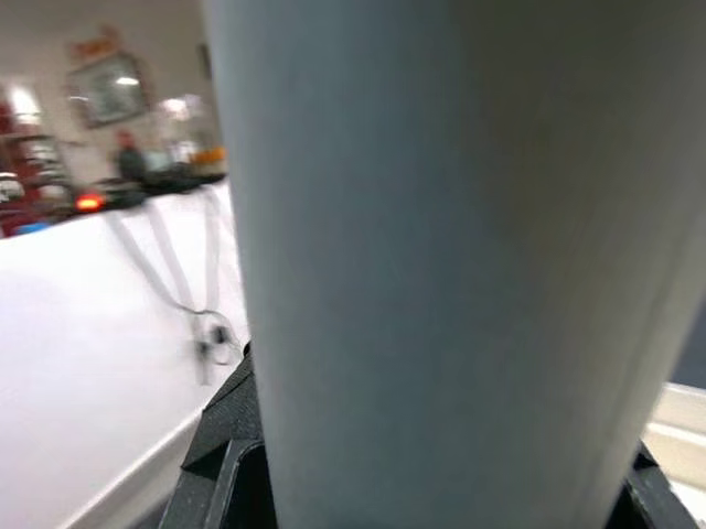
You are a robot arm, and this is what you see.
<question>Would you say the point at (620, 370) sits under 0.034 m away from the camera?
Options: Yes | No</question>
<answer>No</answer>
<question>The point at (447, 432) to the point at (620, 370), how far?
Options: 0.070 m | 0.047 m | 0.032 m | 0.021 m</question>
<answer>0.021 m</answer>
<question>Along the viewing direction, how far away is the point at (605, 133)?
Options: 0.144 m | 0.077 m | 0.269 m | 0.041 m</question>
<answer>0.041 m</answer>
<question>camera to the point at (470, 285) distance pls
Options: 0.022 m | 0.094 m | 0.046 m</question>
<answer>0.046 m</answer>
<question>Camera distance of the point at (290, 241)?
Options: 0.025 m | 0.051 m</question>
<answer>0.051 m</answer>
